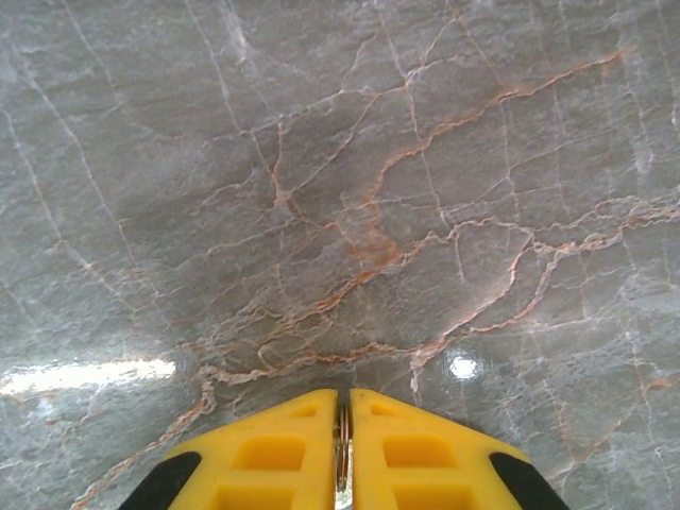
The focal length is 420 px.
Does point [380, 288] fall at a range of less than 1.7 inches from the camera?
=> no
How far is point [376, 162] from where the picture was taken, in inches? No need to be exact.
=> Roughly 3 inches from the viewpoint.
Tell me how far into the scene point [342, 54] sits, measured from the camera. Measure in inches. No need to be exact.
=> 3 inches or so.
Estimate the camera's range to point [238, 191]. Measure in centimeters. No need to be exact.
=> Roughly 8 centimeters.
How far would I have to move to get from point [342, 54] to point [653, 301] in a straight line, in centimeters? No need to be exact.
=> ~10 centimeters
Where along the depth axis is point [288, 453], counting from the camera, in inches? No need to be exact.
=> That's 3 inches.
